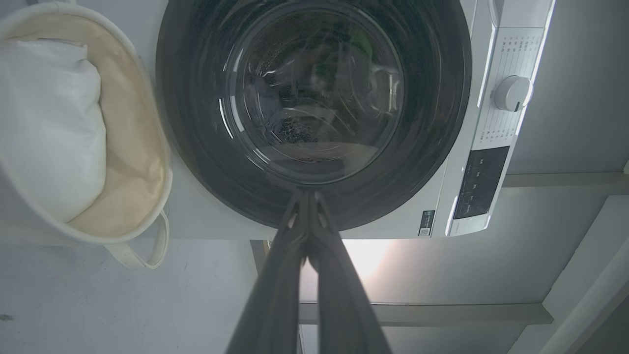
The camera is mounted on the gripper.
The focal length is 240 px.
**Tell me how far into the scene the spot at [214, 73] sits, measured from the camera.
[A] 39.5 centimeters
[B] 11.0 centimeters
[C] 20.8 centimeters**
A

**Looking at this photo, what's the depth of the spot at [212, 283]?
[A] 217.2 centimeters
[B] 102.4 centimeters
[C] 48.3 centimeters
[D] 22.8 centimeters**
B

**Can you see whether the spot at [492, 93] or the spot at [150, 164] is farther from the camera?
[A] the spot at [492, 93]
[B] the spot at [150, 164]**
B

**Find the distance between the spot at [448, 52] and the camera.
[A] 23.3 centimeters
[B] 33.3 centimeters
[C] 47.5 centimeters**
B

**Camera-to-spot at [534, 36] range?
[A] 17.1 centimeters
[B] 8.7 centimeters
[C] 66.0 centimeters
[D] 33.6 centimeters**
D

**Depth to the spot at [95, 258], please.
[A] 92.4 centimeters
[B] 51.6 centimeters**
B

